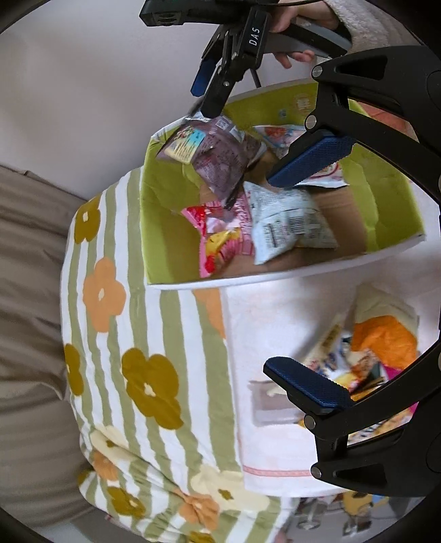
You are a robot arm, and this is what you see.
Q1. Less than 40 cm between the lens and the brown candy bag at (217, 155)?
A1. yes

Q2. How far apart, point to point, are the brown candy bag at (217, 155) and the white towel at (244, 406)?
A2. about 35.3 cm

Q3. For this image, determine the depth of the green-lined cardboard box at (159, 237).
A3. about 26.4 cm

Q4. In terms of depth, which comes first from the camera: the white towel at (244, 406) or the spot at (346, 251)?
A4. the spot at (346, 251)

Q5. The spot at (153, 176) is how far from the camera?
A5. about 28.3 cm

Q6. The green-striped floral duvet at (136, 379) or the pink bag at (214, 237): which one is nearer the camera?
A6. the pink bag

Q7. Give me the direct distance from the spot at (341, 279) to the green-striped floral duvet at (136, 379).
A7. about 64.9 cm

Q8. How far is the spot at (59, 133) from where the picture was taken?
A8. about 59.5 cm

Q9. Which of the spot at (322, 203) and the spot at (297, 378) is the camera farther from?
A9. the spot at (322, 203)

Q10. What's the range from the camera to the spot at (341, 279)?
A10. about 24.4 cm

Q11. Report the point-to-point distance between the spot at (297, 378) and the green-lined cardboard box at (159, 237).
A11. about 23.0 cm

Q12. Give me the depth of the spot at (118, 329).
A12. about 66.7 cm

